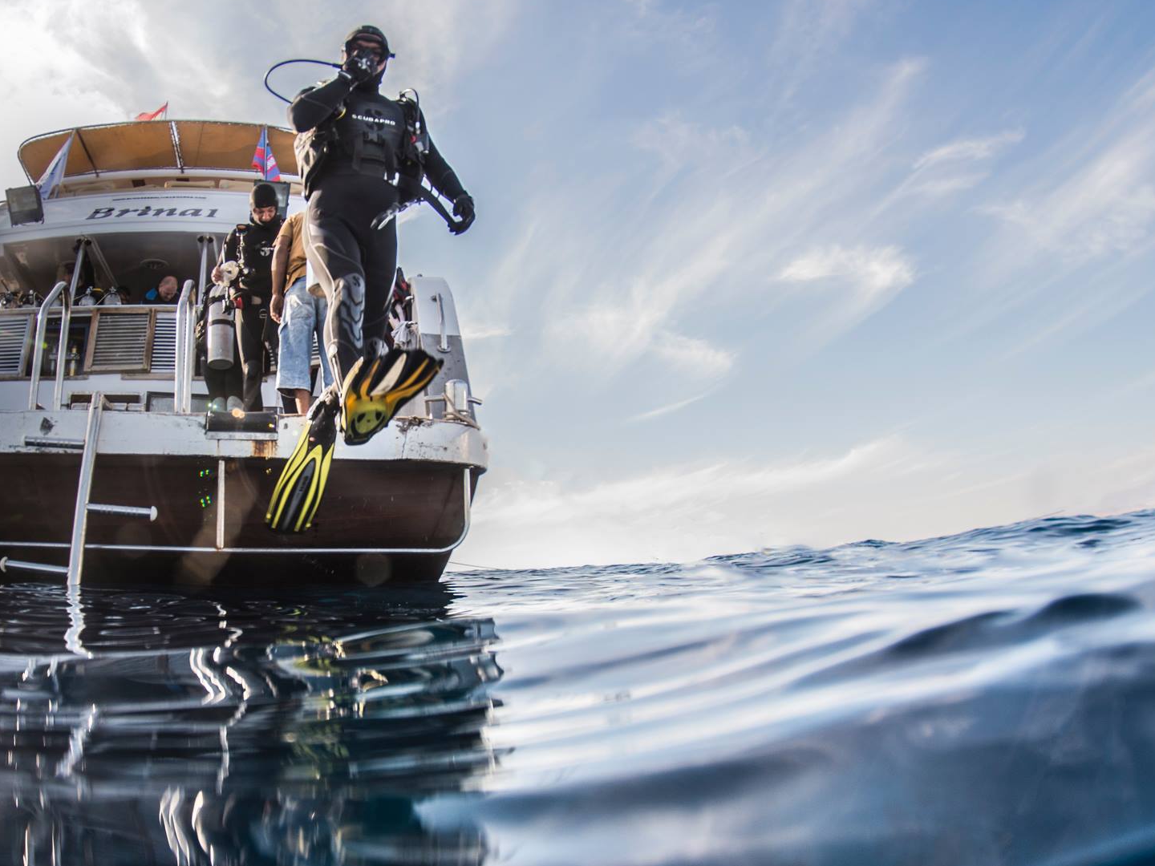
Is the point at 73,542 further away from the camera than the point at 319,148? Write 1 for yes and 0 for no.
Answer:
1
Is the point at 168,440 further away from the camera than the point at 336,159? Write 1 for yes and 0 for no.
Answer:
1
I want to know how far the black wetsuit near 356,208 is from the point at 319,148. In m, please.
Answer:
About 0.35 m.
What distance is the black wetsuit near 356,208 from the camera at (m)?
Answer:
Roughly 4.75 m.
how far the point at 168,440 from the point at 73,542
In m, please.
Answer:
Best guess: 0.90 m.
